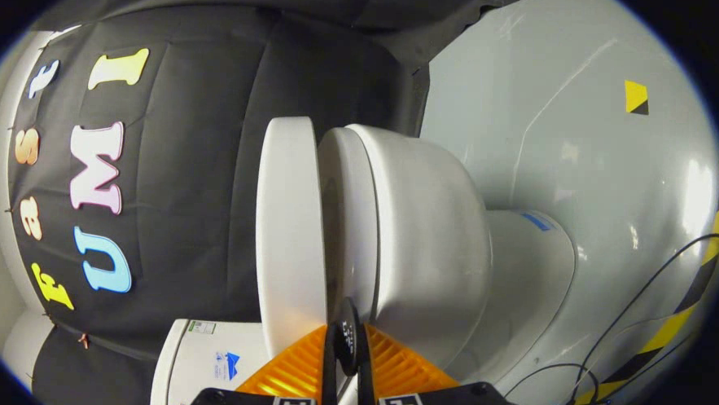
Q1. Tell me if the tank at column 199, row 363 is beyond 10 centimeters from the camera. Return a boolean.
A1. true

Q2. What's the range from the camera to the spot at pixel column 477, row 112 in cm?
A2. roughly 42.8 centimeters

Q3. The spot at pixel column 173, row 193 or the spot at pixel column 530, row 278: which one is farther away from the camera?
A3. the spot at pixel column 173, row 193

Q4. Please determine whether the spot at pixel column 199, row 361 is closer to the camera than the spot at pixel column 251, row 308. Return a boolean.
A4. true

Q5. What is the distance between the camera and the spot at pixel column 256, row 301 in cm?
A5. roughly 80.6 centimeters

